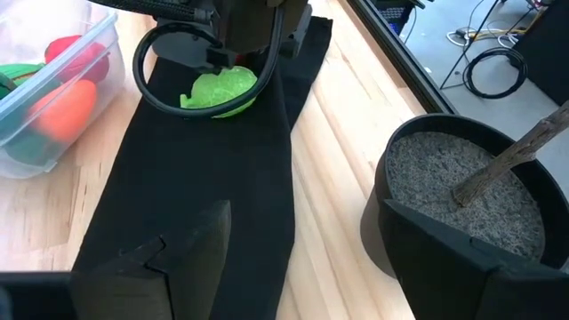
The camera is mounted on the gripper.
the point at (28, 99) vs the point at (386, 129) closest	the point at (28, 99)
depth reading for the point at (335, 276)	23.3 centimeters
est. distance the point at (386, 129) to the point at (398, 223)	26.0 centimeters
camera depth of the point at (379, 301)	22.7 centimeters
